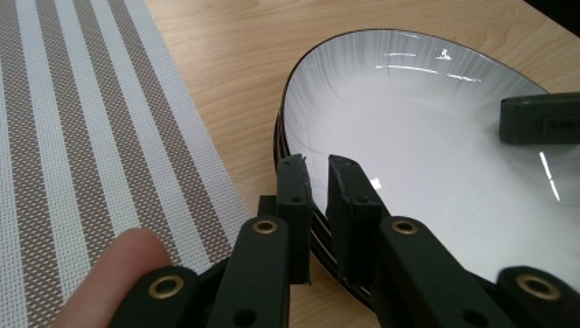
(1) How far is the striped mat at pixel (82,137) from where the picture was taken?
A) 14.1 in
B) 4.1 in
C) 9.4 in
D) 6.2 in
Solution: D
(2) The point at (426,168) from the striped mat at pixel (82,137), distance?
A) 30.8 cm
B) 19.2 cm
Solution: B
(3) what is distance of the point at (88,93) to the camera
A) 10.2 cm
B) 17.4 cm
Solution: B
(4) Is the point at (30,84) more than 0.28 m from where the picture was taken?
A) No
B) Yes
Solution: A
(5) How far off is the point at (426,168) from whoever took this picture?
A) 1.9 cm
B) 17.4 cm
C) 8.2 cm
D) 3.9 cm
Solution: B
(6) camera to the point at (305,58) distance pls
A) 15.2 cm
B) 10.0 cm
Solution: A
